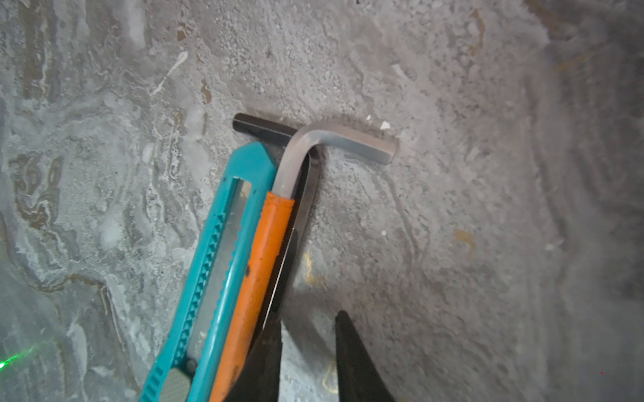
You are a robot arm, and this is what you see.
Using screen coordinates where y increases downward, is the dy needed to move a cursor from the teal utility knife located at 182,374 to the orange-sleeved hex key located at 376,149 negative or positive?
Negative.
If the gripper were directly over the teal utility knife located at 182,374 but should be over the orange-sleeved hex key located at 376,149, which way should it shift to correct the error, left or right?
Right.
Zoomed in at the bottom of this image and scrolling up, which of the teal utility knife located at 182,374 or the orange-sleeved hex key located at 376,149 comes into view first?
The teal utility knife.
